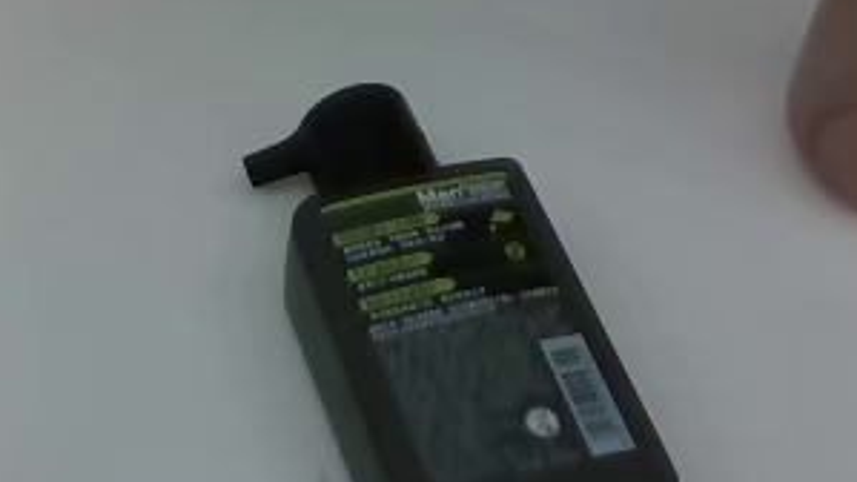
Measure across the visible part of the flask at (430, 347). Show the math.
Actual size ≈ 6.8 cm
Edge pixels: (319, 393), (581, 285)
Apparent size = √((581 - 319)² + (393 - 285)²) = 283 px
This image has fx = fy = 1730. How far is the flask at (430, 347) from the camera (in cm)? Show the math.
Distance from the camera = focal length × actual size / apparent size = 1730 × 6.8 / 283 = 41.6 cm
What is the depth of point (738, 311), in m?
0.46
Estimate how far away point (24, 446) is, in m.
0.42
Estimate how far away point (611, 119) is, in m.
0.50
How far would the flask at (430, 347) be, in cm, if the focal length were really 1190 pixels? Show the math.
Distance from the camera = focal length × actual size / apparent size = 1190 × 6.8 / 283 = 28.6 cm
